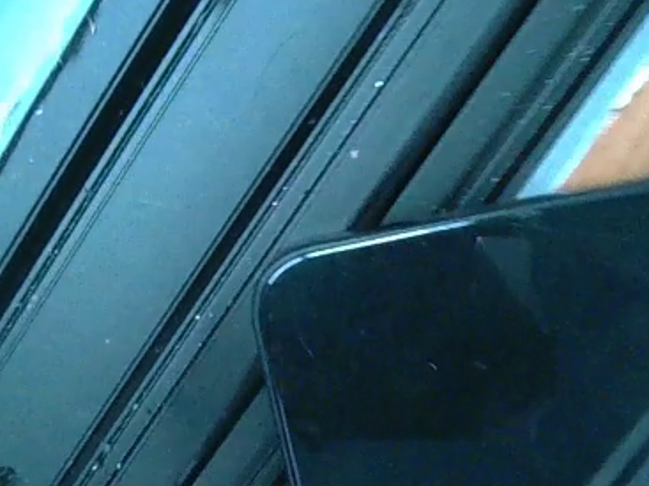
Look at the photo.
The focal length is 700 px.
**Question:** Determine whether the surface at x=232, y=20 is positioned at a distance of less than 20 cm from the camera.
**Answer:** yes

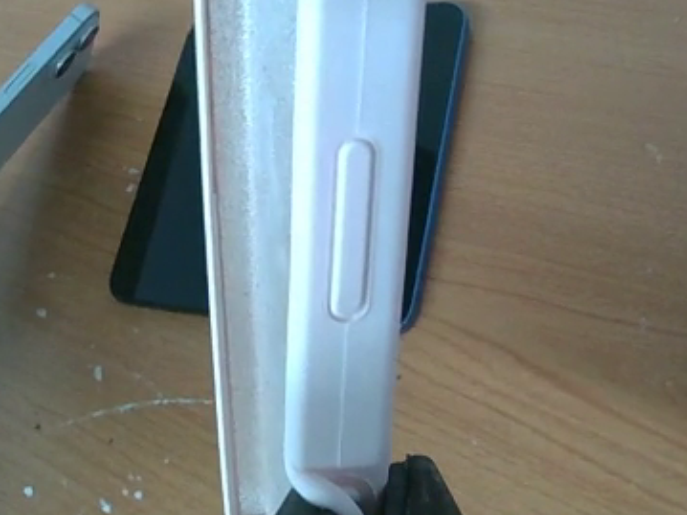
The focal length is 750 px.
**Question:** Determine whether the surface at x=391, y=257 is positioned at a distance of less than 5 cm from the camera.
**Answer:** no

